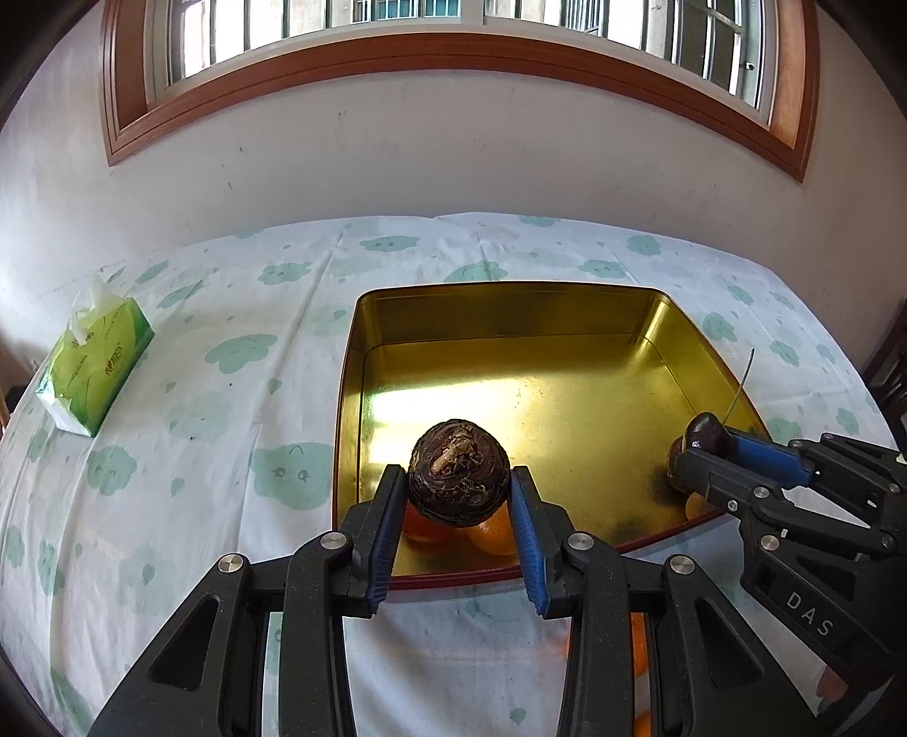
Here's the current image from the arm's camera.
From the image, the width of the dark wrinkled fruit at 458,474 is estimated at 3.3 centimetres.
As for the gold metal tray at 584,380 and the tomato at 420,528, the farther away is the gold metal tray.
